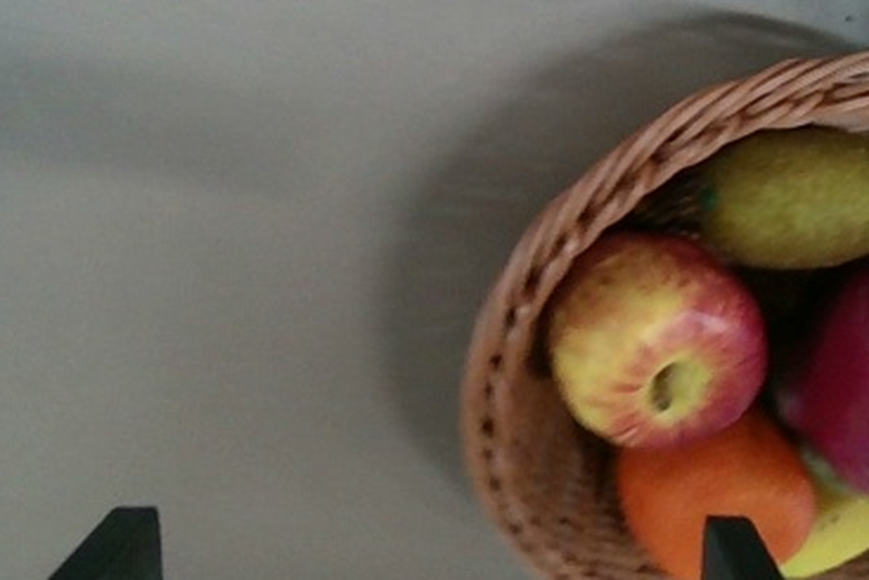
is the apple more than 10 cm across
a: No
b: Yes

a

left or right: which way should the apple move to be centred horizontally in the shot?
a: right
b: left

b

